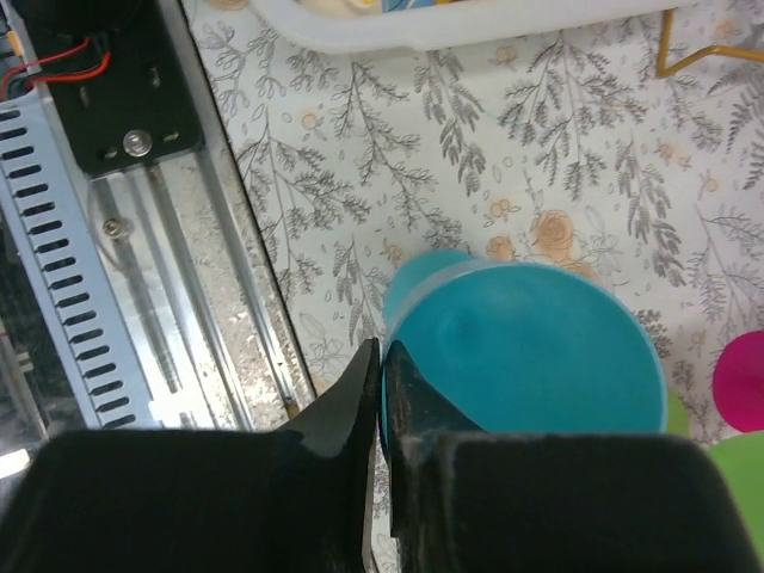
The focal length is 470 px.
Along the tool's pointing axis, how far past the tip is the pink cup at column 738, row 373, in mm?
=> Close to 87mm.
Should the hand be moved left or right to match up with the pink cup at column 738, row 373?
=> That's right.
